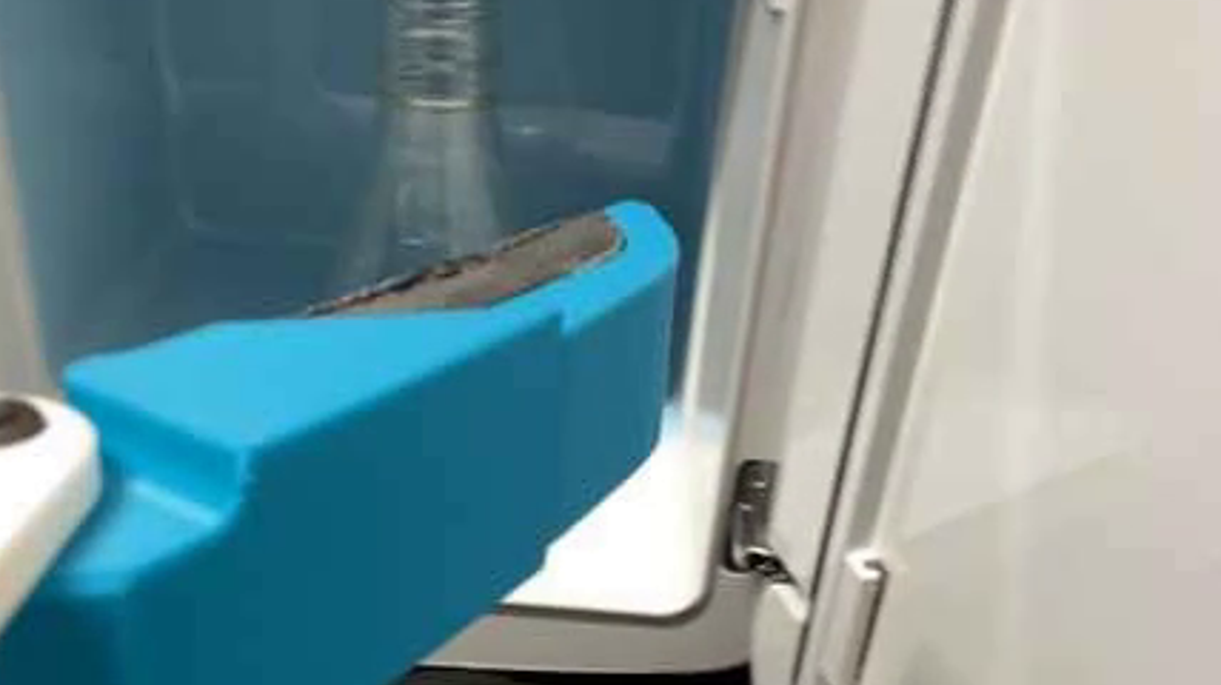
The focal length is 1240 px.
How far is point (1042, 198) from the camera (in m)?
0.206
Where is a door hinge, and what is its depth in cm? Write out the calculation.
Location: (754, 495)
Edges: (757, 460), (757, 575)
Size in the image = 575 − 460 = 115 px
Actual size ≈ 2.8 cm
Depth = focal length × actual size / size in the image = 1240 × 2.8 / 115 = 30.2 cm
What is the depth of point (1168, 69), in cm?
17.8
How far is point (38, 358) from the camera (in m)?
0.382
